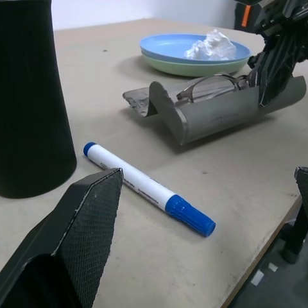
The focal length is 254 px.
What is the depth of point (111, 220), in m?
0.091
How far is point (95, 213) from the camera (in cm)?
7.5
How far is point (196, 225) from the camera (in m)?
0.145
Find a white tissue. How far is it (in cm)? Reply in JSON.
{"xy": [211, 46], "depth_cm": 38.3}
